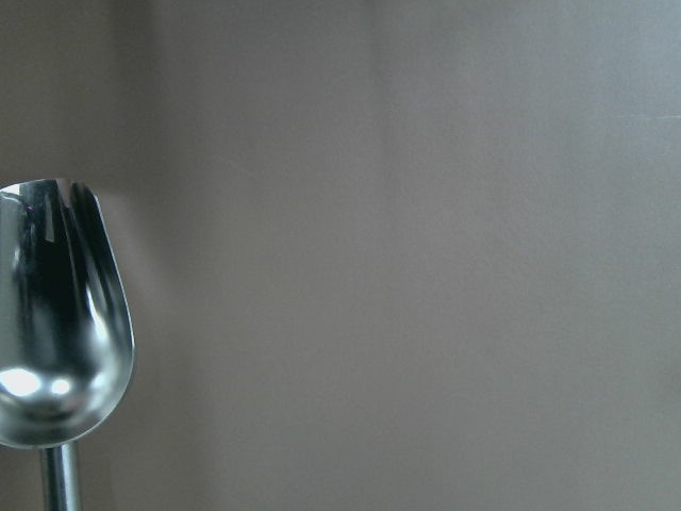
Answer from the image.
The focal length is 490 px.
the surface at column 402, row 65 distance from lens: 303 mm
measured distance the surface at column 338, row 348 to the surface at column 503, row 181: 152 mm
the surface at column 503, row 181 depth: 317 mm
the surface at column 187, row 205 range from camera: 301 mm
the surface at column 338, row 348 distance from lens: 320 mm
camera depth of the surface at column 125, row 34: 286 mm
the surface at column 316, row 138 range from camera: 303 mm
